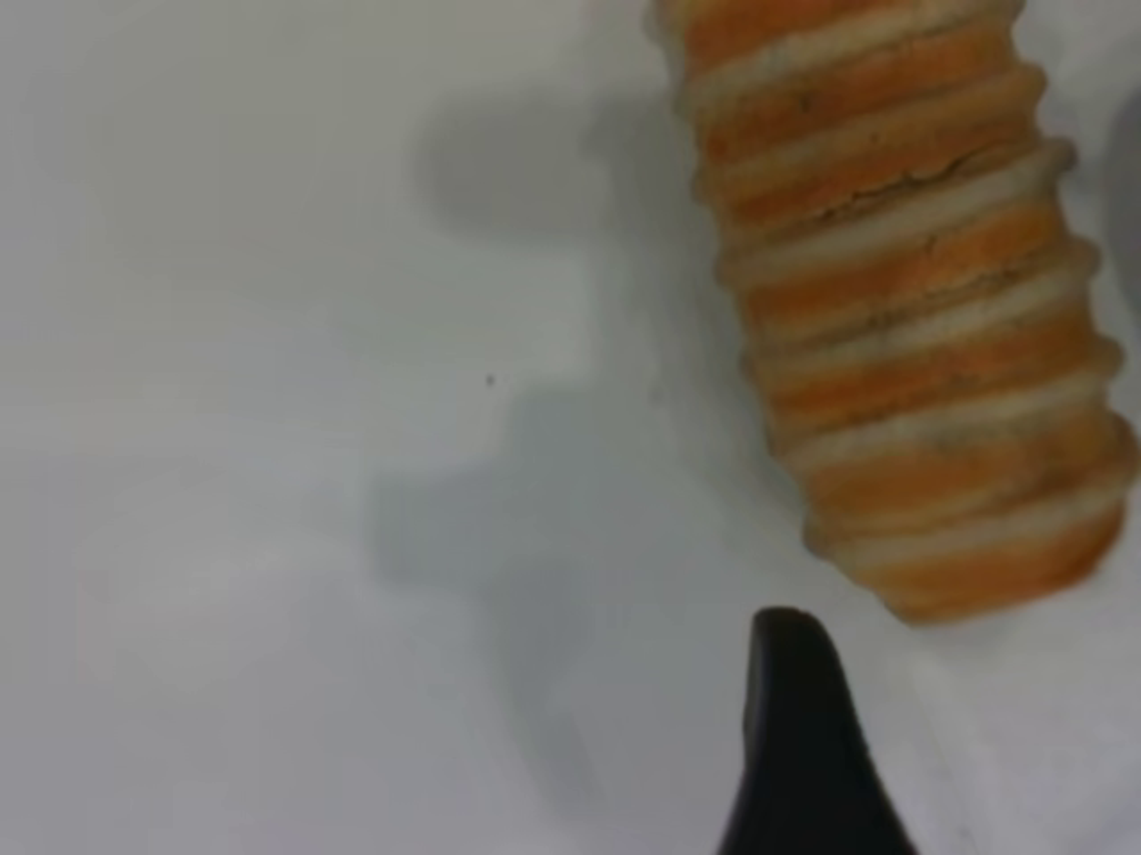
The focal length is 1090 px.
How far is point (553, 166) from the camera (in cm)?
23.5
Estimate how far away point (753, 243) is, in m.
0.199
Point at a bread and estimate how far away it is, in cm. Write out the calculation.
Position in the image: (894, 323)
Endpoints: (743, 325), (1086, 242)
Apparent span = sqrt((1086 - 743)**2 + (325 - 242)**2) = 353 px
Physical span ~ 6.2 cm
Distance from the camera = focal length * physical span / apparent span = 1090 * 6.2 / 353 = 19.1 cm
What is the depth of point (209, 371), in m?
0.247
